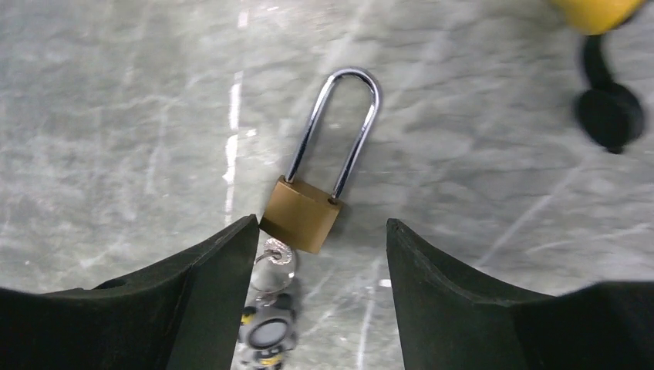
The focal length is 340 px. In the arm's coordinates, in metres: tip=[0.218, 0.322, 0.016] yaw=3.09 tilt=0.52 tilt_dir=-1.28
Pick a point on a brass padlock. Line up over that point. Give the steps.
Brass padlock: pixel (303, 208)
Going straight down, the gripper lands at: (320, 225)
Offset right in the image ≈ -0.007 m
Offset up in the image ≈ 0.010 m
Image right, in the arm's axes = (cos(yaw), sin(yaw)) = (cos(3.09), sin(3.09)) = (-0.999, 0.052)
Image up, in the arm's axes = (-sin(yaw), cos(yaw)) = (-0.052, -0.999)
Move = offset right * image right + offset up * image up = -0.007 * (-0.999, 0.052) + 0.010 * (-0.052, -0.999) = (0.006, -0.010) m
New position = tip + move = (0.218, 0.322) + (0.006, -0.010) = (0.224, 0.312) m
Length of the move = sqrt(0.006^2 + (-0.010)^2) = 0.012 m
Lined up before moving (within 0.02 m)? 0.012 < 0.02, so yes
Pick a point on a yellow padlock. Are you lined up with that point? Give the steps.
Yellow padlock: pixel (584, 18)
Going straight down, the gripper lands at: (320, 225)
Offset right in the image ≈ 0.081 m
Offset up in the image ≈ 0.081 m
Image right, in the arm's axes = (cos(yaw), sin(yaw)) = (cos(3.09), sin(3.09)) = (-0.999, 0.052)
Image up, in the arm's axes = (-sin(yaw), cos(yaw)) = (-0.052, -0.999)
Move = offset right * image right + offset up * image up = 0.081 * (-0.999, 0.052) + 0.081 * (-0.052, -0.999) = (-0.085, -0.077) m
New position = tip + move = (0.218, 0.322) + (-0.085, -0.077) = (0.133, 0.245) m
Length of the move = sqrt((-0.085)^2 + (-0.077)^2) = 0.115 m
Lined up (within 0.02 m)? 0.115 >= 0.02, so no
